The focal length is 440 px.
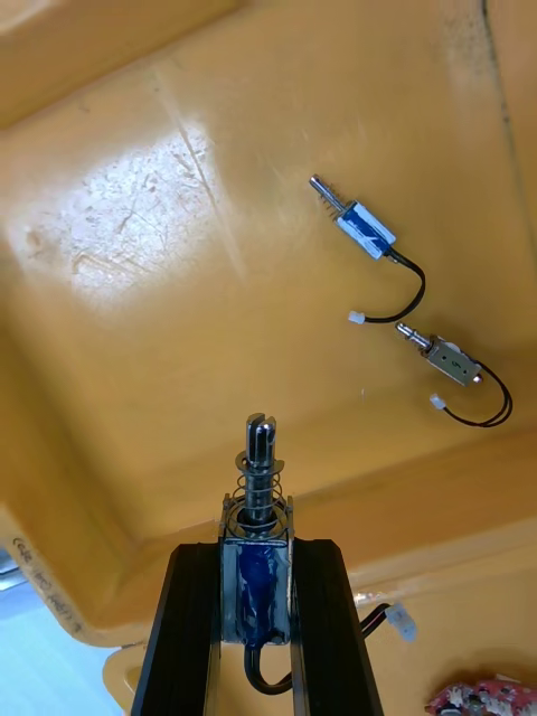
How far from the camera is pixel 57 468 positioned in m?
0.272

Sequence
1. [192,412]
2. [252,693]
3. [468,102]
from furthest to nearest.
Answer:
[252,693] → [192,412] → [468,102]

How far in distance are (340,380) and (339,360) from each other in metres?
0.013

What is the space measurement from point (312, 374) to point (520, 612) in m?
0.242

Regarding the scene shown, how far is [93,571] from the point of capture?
27.5cm

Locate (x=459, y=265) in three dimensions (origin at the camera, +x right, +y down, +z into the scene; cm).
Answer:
(11.0, -4.4, 23.8)

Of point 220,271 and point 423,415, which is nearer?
point 220,271

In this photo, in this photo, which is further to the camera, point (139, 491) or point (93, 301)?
point (139, 491)

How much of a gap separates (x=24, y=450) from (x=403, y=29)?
297 millimetres

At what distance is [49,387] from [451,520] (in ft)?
0.811

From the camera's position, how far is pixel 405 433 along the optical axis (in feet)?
0.899

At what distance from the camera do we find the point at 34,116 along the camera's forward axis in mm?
226

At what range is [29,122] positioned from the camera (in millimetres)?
227

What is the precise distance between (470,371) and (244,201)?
0.155 m

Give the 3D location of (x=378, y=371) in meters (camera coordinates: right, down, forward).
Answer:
(0.072, 0.015, 0.262)

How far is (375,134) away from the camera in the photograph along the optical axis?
220 millimetres

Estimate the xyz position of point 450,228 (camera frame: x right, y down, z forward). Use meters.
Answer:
(0.102, -0.063, 0.232)

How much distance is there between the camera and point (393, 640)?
33.1cm

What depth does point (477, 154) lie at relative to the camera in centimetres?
22.0

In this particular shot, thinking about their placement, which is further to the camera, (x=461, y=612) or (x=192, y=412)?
(x=461, y=612)

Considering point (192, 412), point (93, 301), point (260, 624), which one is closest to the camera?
point (260, 624)

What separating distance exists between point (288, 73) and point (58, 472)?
0.854 feet

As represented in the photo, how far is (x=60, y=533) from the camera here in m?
0.261
